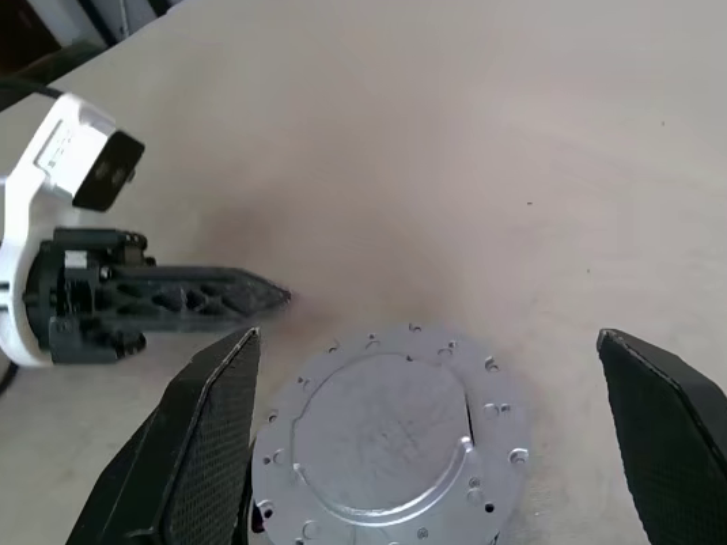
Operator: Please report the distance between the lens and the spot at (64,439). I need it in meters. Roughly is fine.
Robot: 0.27
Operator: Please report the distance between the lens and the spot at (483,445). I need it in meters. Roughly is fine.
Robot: 0.15
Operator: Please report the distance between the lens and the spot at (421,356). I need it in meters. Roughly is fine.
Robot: 0.18
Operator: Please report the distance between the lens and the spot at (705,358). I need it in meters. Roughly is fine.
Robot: 0.20
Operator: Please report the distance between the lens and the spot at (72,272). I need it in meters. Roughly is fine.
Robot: 0.21
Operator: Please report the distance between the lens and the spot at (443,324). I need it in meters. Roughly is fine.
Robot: 0.25
